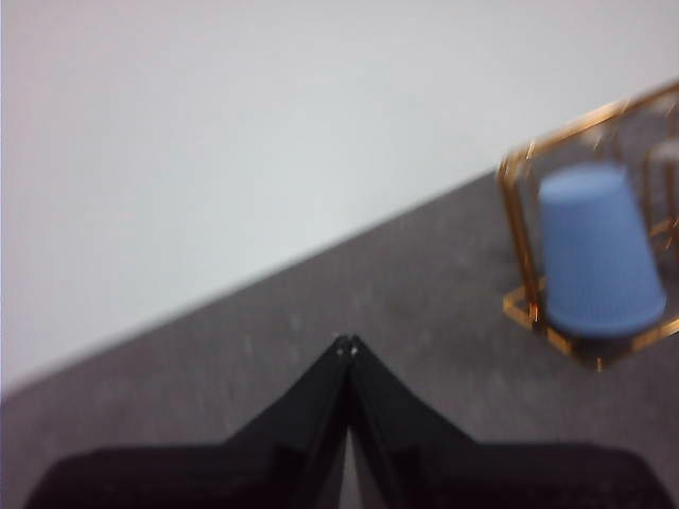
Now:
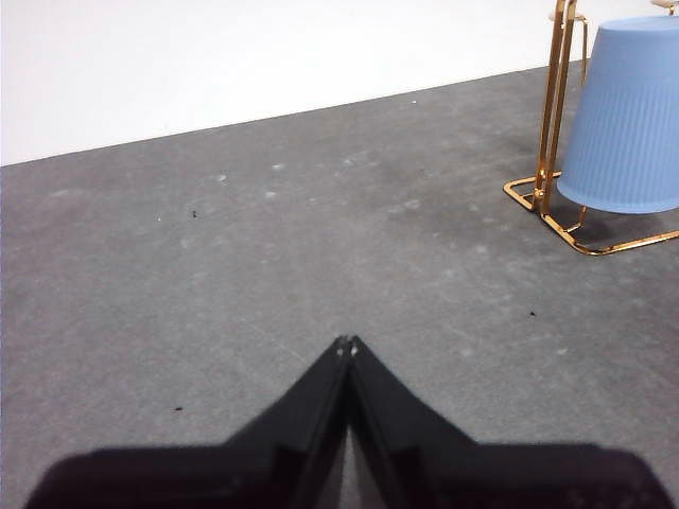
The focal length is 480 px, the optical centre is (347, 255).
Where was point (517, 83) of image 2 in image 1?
[489, 187]
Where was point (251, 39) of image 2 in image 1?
[249, 210]
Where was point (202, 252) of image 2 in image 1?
hidden
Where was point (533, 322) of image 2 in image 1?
hidden
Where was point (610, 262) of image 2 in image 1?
[615, 370]
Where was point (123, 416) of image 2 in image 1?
out of view
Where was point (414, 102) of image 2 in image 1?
[402, 226]
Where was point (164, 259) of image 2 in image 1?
hidden
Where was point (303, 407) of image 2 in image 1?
on the gripper
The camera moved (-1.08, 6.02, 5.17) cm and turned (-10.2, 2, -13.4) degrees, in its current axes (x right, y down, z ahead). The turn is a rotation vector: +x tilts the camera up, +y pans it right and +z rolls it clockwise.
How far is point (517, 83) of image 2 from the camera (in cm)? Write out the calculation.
Same point in image 1: (489, 187)
Lens distortion: small
Corrected for the turn = (489, 187) rotated by (10.2, -2, 13.4) degrees = (498, 133)
Shift in y = 133 − 83 = 50 px
Pixels from centre = 133 − 255 = -122 px
Depth = (focal length × move down − pixels from centre × move ahead) ÷ shift = (480 × 6.02 − (-122) × 5.17) ÷ 50 = (2889.6 − (-630.74)) ÷ 50 = 3520.34 ÷ 50 = 70.4 cm
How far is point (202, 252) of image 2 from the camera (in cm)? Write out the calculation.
Same point in image 1: hidden, so can't triangulate
Depth by eye ≈ 41.6 cm
